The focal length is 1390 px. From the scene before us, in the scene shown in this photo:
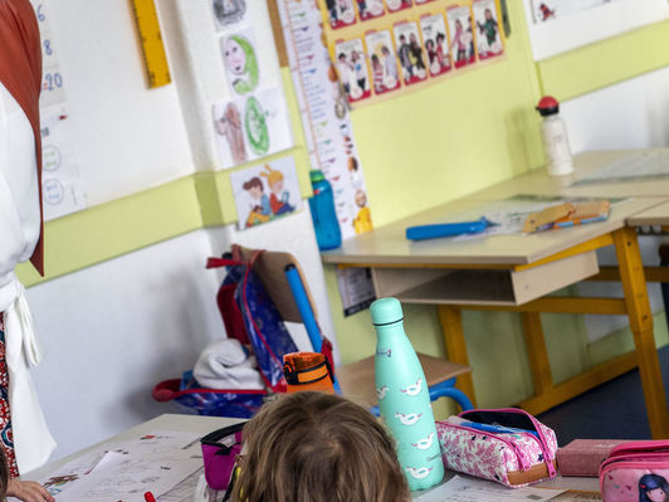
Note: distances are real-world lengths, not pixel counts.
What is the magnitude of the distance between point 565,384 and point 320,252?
1056 mm

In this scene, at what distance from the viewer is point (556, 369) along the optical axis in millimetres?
4540

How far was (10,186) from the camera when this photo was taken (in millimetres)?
2337

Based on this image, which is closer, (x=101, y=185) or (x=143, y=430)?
(x=143, y=430)

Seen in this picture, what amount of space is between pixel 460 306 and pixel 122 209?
0.96 meters

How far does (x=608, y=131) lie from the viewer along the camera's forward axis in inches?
188

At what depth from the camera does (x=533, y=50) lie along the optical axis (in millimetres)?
4512

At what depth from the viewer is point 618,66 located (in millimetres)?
4763

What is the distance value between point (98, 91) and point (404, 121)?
1055mm

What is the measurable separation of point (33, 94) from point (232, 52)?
126 centimetres

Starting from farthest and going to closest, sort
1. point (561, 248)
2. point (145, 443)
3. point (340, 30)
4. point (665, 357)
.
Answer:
1. point (665, 357)
2. point (340, 30)
3. point (561, 248)
4. point (145, 443)

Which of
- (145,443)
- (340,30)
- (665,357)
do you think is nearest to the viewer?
(145,443)

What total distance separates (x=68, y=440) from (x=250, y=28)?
3.85 feet

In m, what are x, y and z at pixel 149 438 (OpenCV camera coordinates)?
(-0.34, 0.35, 2.57)

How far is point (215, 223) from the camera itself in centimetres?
362

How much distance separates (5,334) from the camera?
237cm

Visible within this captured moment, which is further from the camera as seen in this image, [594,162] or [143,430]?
[594,162]

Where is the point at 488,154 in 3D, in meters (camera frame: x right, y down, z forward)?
(0.48, -0.30, 4.39)

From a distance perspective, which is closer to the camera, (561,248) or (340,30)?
(561,248)

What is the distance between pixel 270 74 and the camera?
12.2 feet

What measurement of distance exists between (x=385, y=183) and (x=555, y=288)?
31.5 inches

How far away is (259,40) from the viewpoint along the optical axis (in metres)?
3.68

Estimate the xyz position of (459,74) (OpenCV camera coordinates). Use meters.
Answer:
(0.38, -0.54, 4.29)
